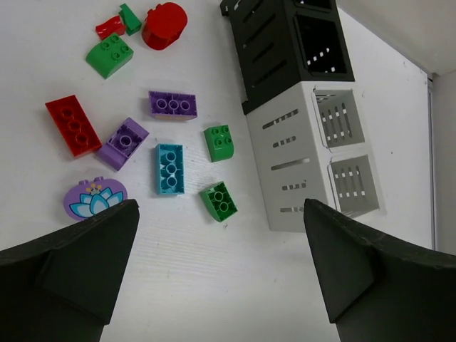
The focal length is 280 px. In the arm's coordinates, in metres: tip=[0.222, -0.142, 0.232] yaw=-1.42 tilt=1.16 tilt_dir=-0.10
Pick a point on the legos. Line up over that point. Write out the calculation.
Legos: at (172, 104)
Spot straight below the gripper: (136, 220)
Gap right in the picture ≈ 0.033 m
Gap up in the picture ≈ 0.153 m
Picture right, in the arm's axes = (cos(yaw), sin(yaw)) = (cos(-1.42), sin(-1.42)) = (0.150, -0.989)
Picture up, in the arm's axes = (-sin(yaw), cos(yaw)) = (0.989, 0.150)
Move = gap right × picture right + gap up × picture up = 0.033 × (0.150, -0.989) + 0.153 × (0.989, 0.150) = (0.156, -0.010) m
New position = tip + move = (0.222, -0.142) + (0.156, -0.010) = (0.378, -0.152) m
Distance to move = √(0.156² + (-0.010)²) = 0.156 m
Lined up before moving (within 0.02 m)? 0.156 ≥ 0.02, so no
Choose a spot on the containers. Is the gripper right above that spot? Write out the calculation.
Containers: at (285, 164)
Spot straight below the gripper: (136, 220)
Gap right in the picture ≈ 0.179 m
Gap up in the picture ≈ 0.076 m
Picture right, in the arm's axes = (cos(yaw), sin(yaw)) = (cos(-1.42), sin(-1.42)) = (0.150, -0.989)
Picture up, in the arm's axes = (-sin(yaw), cos(yaw)) = (0.989, 0.150)
Move = gap right × picture right + gap up × picture up = 0.179 × (0.150, -0.989) + 0.076 × (0.989, 0.150) = (0.102, -0.166) m
New position = tip + move = (0.222, -0.142) + (0.102, -0.166) = (0.324, -0.308) m
Distance to move = √(0.102² + (-0.166)²) = 0.195 m
Lined up (within 0.02 m)? 0.195 ≥ 0.02, so no
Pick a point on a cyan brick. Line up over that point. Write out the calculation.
Cyan brick: at (169, 169)
Spot straight below the gripper: (136, 220)
Gap right in the picture ≈ 0.034 m
Gap up in the picture ≈ 0.066 m
Picture right, in the arm's axes = (cos(yaw), sin(yaw)) = (cos(-1.42), sin(-1.42)) = (0.150, -0.989)
Picture up, in the arm's axes = (-sin(yaw), cos(yaw)) = (0.989, 0.150)
Move = gap right × picture right + gap up × picture up = 0.034 × (0.150, -0.989) + 0.066 × (0.989, 0.150) = (0.070, -0.024) m
New position = tip + move = (0.222, -0.142) + (0.070, -0.024) = (0.292, -0.166) m
Distance to move = √(0.070² + (-0.024)²) = 0.074 m
Lined up before moving (within 0.02 m)? 0.074 ≥ 0.02, so no
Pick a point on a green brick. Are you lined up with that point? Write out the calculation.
Green brick: at (218, 201)
Spot straight below the gripper: (136, 220)
Gap right in the picture ≈ 0.103 m
Gap up in the picture ≈ 0.027 m
Picture right, in the arm's axes = (cos(yaw), sin(yaw)) = (cos(-1.42), sin(-1.42)) = (0.150, -0.989)
Picture up, in the arm's axes = (-sin(yaw), cos(yaw)) = (0.989, 0.150)
Move = gap right × picture right + gap up × picture up = 0.103 × (0.150, -0.989) + 0.027 × (0.989, 0.150) = (0.042, -0.098) m
New position = tip + move = (0.222, -0.142) + (0.042, -0.098) = (0.264, -0.240) m
Distance to move = √(0.042² + (-0.098)²) = 0.107 m
Lined up (within 0.02 m)? 0.107 ≥ 0.02, so no
